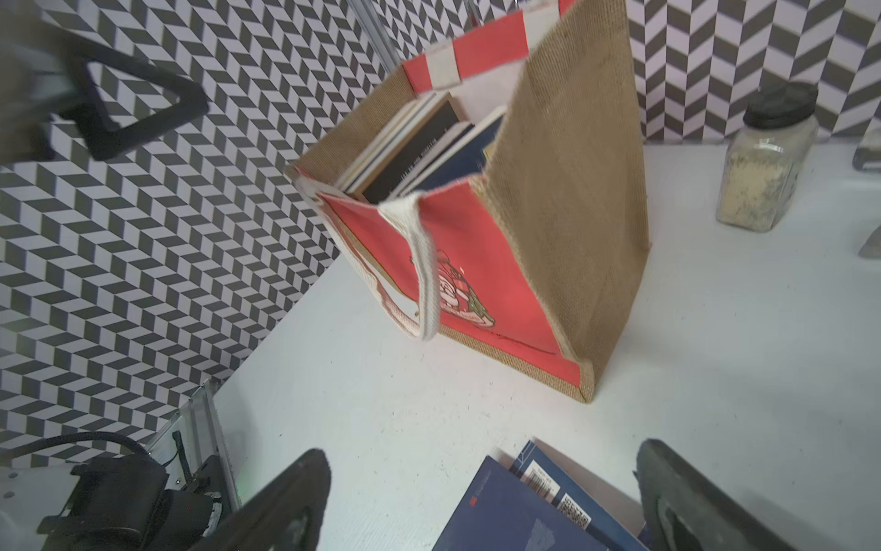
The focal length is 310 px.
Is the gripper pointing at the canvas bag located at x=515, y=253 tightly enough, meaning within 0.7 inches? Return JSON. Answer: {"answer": false}
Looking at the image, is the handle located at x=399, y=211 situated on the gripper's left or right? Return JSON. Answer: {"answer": "left"}
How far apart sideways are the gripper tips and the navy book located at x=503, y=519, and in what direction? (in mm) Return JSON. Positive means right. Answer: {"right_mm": 34}
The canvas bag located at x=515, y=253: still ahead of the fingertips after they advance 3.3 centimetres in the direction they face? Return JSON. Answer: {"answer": true}
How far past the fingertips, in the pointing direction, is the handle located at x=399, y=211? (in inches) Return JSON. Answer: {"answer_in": 3.8}
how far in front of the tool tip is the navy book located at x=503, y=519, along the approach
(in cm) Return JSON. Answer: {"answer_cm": 7.9}
